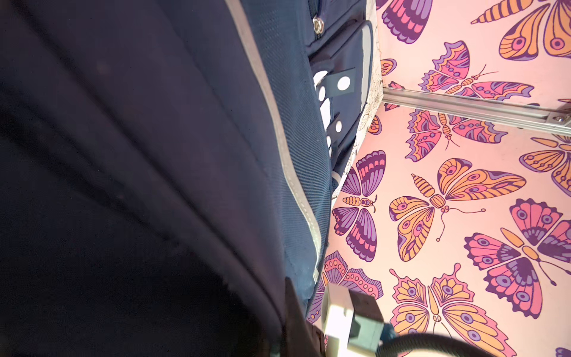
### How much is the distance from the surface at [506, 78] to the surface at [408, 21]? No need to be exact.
248 mm.

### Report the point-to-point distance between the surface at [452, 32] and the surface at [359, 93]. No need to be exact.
325 mm.

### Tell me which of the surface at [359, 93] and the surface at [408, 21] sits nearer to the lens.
The surface at [359, 93].

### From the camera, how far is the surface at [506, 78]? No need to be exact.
433 mm.

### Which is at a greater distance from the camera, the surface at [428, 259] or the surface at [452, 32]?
The surface at [428, 259].

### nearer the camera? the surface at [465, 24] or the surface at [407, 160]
The surface at [465, 24].

